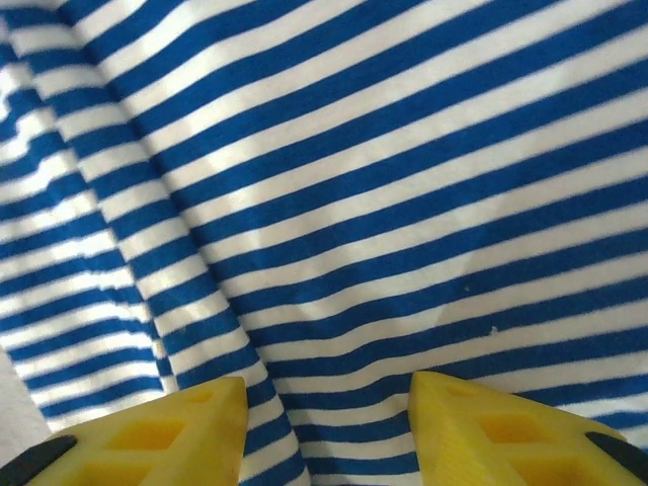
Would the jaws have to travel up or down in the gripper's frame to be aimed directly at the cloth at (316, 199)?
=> up
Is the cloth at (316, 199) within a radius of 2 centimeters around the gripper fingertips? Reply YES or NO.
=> NO
